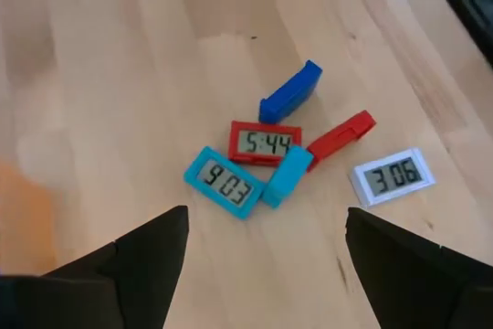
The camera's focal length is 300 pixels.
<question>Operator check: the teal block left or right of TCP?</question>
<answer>Right, that's it.</answer>
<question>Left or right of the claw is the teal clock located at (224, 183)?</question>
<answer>Going by the photo, left.</answer>
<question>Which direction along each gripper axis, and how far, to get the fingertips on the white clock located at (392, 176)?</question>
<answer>It's 4.8 inches to the right, 1.5 inches down and 5.5 inches forward in the gripper's frame.</answer>
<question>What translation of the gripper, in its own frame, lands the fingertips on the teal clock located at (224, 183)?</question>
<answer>In the end effector's own frame, reaching the teal clock located at (224, 183) takes a move of 0.9 inches to the left, 1.6 inches down and 5.1 inches forward.</answer>
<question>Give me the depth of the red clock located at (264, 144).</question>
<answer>Around 10.1 inches.</answer>
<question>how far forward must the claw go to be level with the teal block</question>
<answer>3.7 inches from the fingertips.</answer>
